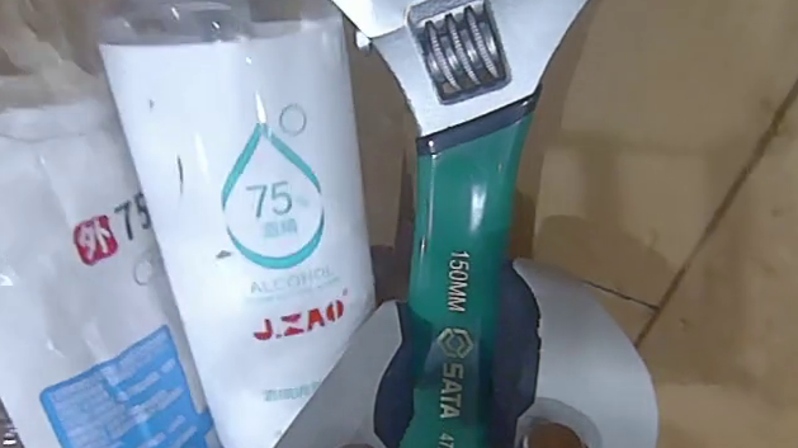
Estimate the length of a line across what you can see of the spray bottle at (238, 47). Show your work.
True span: about 3.7 cm
Opposite edges: (111, 86), (339, 18)
Span in the image = sqrt((339 - 111)^2 + (86 - 18)^2) = 238 px
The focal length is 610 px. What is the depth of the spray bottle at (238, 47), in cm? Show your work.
Depth = focal length * true span / span in the image = 610 * 3.7 / 238 = 9.5 cm
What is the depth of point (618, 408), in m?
0.093
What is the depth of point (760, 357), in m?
0.138
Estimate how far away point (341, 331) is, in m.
0.118
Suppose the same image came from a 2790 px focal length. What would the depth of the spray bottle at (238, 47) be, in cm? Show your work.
Depth = focal length * true span / span in the image = 2790 * 3.7 / 238 = 43.4 cm
